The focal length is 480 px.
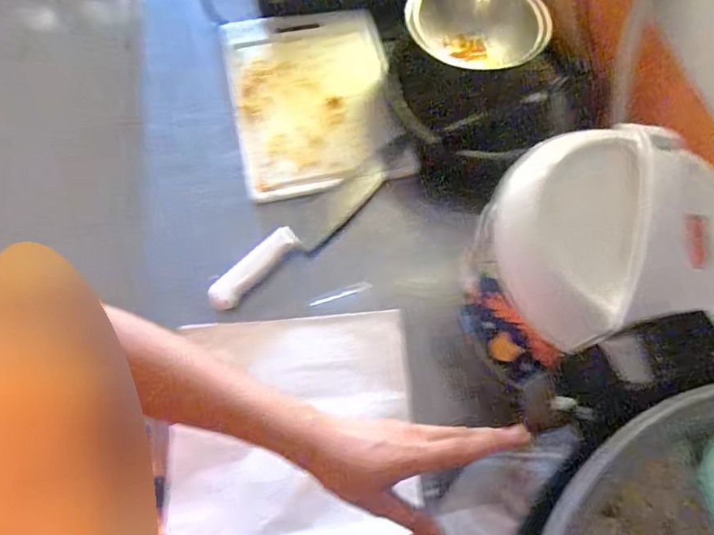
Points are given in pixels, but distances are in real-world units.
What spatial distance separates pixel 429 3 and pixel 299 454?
0.63 m

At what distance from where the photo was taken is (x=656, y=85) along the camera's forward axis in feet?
1.90

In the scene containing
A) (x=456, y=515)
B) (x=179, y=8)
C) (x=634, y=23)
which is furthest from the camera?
(x=179, y=8)

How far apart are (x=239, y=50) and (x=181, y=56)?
0.10 m

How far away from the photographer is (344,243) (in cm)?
65.0

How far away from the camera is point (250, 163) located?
69.9cm

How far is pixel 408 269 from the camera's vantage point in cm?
63.5

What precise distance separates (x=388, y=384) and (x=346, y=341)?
0.07 m

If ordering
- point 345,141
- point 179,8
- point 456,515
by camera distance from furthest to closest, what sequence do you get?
point 179,8 → point 345,141 → point 456,515

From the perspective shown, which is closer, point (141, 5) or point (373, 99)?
point (373, 99)

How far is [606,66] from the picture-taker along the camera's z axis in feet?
1.94

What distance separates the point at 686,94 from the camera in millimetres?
578

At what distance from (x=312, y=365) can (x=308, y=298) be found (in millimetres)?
86

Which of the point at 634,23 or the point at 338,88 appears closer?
the point at 634,23

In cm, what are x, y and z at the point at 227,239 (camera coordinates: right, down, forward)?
(-17.7, -3.8, 66.7)

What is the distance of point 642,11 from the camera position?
21.52 inches

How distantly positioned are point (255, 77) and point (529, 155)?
18.42 inches

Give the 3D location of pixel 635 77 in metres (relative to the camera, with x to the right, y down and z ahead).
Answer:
(0.355, -0.242, 0.584)

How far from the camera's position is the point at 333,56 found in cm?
76.5

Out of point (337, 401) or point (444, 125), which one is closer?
point (337, 401)

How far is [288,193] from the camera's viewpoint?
2.227ft

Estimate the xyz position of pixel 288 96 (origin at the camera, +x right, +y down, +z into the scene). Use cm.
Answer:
(-10.6, -26.4, 73.8)

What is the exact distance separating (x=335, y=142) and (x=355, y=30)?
0.737 ft
